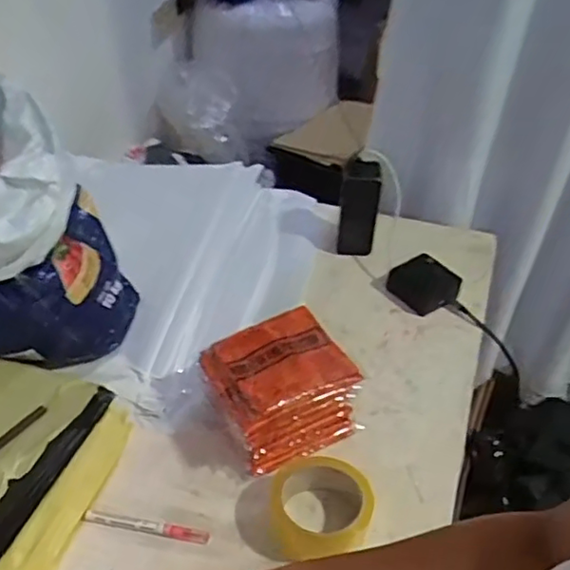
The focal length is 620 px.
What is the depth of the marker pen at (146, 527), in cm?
64.5
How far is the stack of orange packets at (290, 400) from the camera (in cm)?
69.6
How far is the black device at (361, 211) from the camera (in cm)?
90.4
